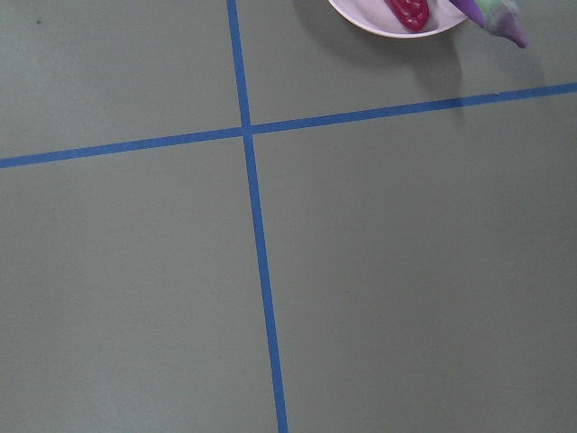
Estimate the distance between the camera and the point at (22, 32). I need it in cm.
46.1 cm.
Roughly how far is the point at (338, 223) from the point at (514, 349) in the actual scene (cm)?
22.1 cm.
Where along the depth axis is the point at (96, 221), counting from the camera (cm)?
44.8 cm.
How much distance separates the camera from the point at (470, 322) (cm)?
43.1 cm.
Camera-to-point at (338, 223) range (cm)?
44.1 cm.
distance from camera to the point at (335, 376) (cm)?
43.3 cm.
